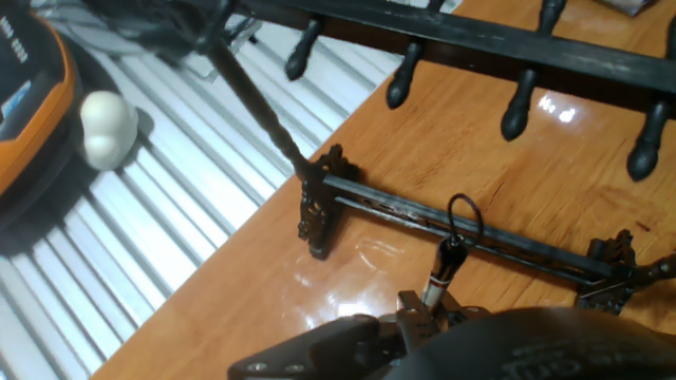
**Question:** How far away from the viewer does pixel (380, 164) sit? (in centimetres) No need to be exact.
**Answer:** Maybe 50 cm.

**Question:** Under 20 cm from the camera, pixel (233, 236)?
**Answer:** no

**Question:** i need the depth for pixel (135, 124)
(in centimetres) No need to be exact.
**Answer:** Roughly 55 cm from the viewpoint.

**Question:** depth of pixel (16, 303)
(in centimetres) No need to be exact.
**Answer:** 54 cm from the camera.

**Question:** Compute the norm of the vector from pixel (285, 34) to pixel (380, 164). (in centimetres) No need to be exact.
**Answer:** roughly 21 cm

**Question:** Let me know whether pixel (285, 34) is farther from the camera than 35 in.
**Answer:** no

